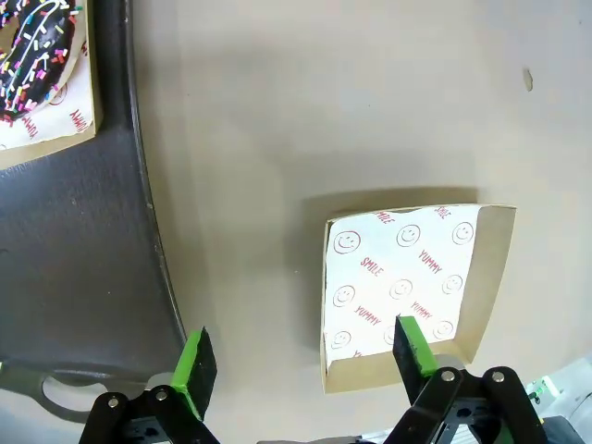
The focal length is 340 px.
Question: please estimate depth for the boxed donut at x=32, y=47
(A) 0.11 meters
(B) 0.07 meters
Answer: A

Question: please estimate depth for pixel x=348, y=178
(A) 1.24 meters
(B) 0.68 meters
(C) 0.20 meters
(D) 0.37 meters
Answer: C

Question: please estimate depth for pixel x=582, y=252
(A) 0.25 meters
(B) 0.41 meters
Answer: A

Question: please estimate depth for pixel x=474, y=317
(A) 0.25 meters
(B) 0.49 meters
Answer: A

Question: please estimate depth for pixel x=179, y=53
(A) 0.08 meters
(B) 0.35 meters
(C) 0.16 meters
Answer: C

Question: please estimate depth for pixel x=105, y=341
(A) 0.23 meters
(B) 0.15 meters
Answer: A

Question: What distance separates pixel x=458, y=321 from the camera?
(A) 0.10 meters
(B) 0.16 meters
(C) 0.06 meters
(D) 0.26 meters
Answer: D

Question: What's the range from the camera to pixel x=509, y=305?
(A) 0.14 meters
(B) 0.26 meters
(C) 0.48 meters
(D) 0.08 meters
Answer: B

